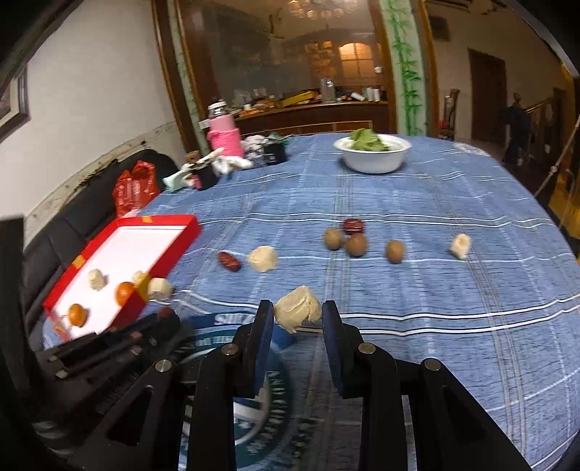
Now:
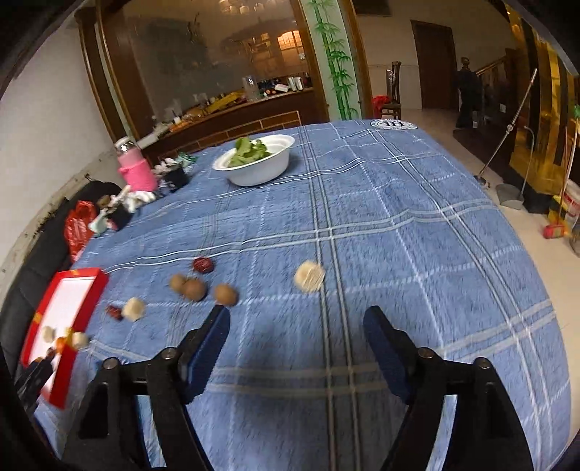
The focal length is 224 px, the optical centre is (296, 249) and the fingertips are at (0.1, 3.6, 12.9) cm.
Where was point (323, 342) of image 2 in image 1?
[480, 295]
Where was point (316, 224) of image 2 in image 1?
[445, 213]
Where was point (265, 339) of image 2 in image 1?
[439, 290]
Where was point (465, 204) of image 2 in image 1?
[538, 220]
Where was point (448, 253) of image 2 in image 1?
[534, 249]
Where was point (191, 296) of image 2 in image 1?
[351, 251]
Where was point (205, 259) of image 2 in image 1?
[358, 221]
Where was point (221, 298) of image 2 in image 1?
[395, 255]
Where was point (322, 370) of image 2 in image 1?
[484, 314]
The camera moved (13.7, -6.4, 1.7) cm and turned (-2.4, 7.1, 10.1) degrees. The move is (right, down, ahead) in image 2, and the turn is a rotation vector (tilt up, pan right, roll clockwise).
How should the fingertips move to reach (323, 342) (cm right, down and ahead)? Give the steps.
In image 1: (480, 295)
Lens distortion: too large to triangulate
Estimated depth ≈ 15.9 cm
Right of the camera ≈ 2.1 cm
Down from the camera ≈ 7.1 cm
From the fingertips = (right, down, depth) - fingertips = (2.1, 7.1, 15.9) - (0.1, 3.6, 12.9) = (2.0, 3.5, 3.0) cm
Would the fingertips close on that exact spot? no
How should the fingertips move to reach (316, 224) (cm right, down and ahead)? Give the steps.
In image 1: (445, 213)
Lens distortion: too large to triangulate
Estimated depth ≈ 26.2 cm
Right of the camera = (x - centre x) × depth / focal length = (316 - 296) × 26.2 / 224 = 2.3 cm
Down from the camera = (y - centre y) × depth / focal length = (224 - 249) × 26.2 / 224 = -2.9 cm
From the fingertips = (right, down, depth) - fingertips = (2.3, -2.9, 26.2) - (0.1, 3.6, 12.9) = (2.2, -6.5, 13.3) cm
Would the fingertips close on that exact spot? no
